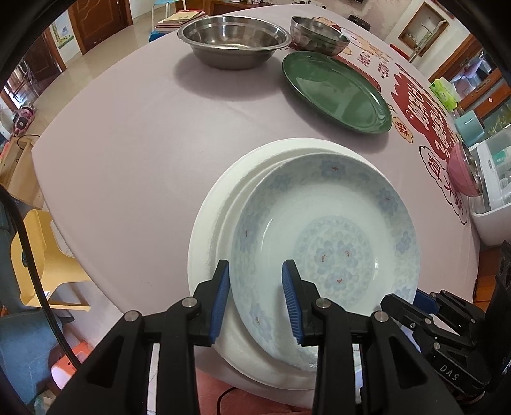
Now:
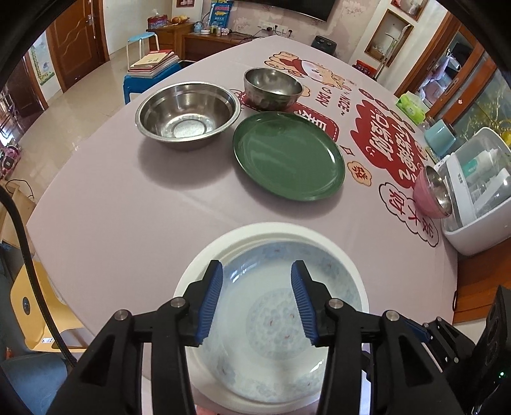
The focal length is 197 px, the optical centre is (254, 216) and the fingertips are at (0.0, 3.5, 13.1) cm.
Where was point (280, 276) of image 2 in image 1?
[336, 202]
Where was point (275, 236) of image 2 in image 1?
[331, 155]
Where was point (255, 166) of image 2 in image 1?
[305, 91]
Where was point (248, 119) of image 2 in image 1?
[296, 53]
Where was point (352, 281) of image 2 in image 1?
[410, 221]
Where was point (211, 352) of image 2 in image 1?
[244, 293]
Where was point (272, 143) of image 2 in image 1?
[321, 77]
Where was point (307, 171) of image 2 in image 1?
[356, 108]
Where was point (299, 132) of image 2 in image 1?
[346, 76]
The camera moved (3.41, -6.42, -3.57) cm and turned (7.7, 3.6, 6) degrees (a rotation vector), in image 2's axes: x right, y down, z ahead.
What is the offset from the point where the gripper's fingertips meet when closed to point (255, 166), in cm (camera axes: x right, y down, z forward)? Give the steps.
Match in image 1: (305, 91)
Lens distortion: too large to triangulate
Estimated depth ≈ 26.5 cm
Right of the camera ≈ 0.2 cm
Down from the camera ≈ -7.0 cm
From the fingertips = (right, down, depth) − fingertips = (0.2, -7.0, 26.5) − (0.0, 3.5, 13.1) = (0.2, -10.5, 13.4) cm
Between the fingers? no
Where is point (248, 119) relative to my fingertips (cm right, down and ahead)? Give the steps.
Match in image 1: (296, 53)
Lens distortion: too large to triangulate
Estimated depth ≈ 28.4 cm
Right of the camera ≈ -1.0 cm
Down from the camera ≈ -15.4 cm
From the fingertips = (right, down, depth) − fingertips = (-1.0, -15.4, 28.4) − (0.0, 3.5, 13.1) = (-1.0, -18.9, 15.3) cm
Between the fingers? no
